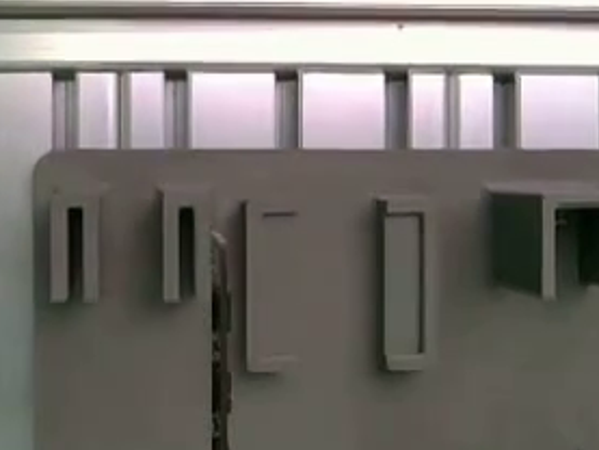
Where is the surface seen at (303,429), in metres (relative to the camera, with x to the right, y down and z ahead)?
(0.001, 0.071, 0.308)

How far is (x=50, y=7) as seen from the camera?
11.36 inches

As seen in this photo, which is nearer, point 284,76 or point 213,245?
point 213,245

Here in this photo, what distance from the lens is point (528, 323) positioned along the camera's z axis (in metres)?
0.32

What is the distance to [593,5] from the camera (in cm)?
32.3

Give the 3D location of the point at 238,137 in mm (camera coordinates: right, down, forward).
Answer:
(-22, -31, 304)

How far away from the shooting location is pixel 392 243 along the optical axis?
0.30m

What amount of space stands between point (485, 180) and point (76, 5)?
157 millimetres

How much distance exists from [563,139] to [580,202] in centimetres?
5.2

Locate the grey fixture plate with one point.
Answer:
[342,446]

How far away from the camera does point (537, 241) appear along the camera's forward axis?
28.3 cm

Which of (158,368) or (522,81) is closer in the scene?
(158,368)

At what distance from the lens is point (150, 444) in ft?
0.98

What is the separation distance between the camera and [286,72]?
308mm

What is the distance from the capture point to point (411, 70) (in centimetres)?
31.6

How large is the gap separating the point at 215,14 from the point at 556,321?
0.536 feet

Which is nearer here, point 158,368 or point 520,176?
point 158,368

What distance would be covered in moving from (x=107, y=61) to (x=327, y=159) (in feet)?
0.28
